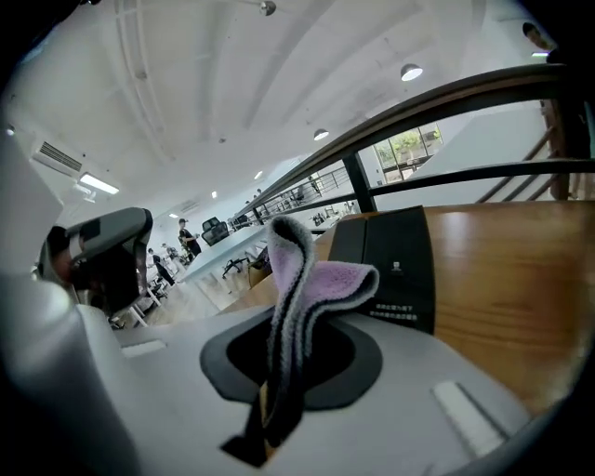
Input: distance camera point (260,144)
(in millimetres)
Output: 4612 millimetres
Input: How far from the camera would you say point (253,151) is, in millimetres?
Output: 4629 millimetres
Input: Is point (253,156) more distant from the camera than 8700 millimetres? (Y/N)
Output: N
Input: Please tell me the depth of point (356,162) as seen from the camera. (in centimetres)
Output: 49.8 centimetres
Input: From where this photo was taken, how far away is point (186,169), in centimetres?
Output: 384.9 centimetres
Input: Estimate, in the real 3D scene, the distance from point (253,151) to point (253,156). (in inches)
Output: 8.1 inches
